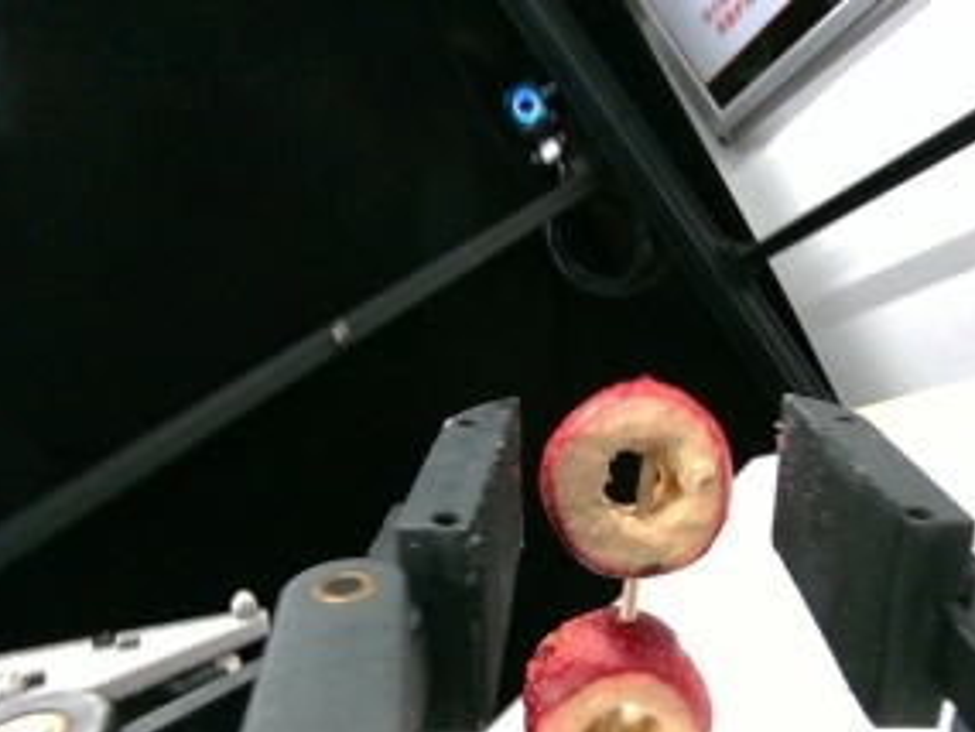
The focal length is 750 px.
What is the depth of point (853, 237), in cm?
174.1
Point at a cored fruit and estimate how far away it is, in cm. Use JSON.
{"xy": [641, 432], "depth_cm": 8.1}
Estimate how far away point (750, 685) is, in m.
0.36
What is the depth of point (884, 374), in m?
1.84
